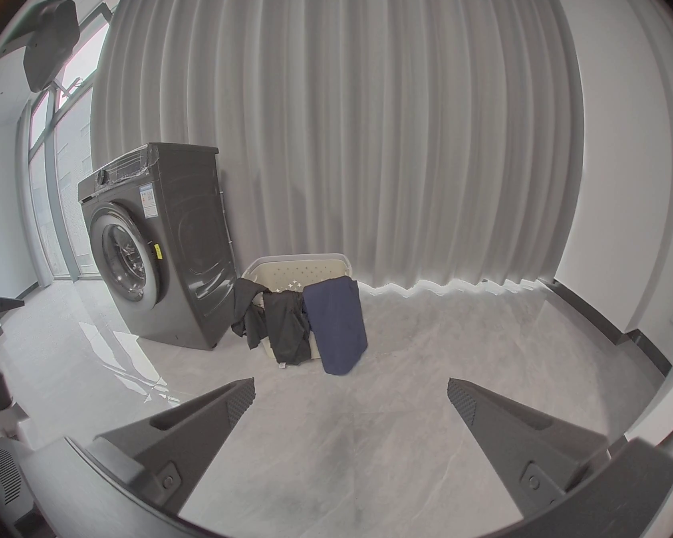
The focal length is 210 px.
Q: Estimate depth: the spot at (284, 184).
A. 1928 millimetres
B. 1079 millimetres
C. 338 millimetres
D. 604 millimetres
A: B. 1079 millimetres
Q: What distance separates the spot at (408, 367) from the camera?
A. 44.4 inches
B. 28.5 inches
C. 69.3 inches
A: B. 28.5 inches
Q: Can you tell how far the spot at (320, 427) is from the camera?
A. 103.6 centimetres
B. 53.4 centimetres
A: B. 53.4 centimetres
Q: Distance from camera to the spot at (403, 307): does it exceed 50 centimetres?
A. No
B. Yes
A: B. Yes
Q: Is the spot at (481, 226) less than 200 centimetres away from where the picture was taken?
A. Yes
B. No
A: A. Yes
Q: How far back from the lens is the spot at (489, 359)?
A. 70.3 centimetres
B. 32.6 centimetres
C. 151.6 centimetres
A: A. 70.3 centimetres
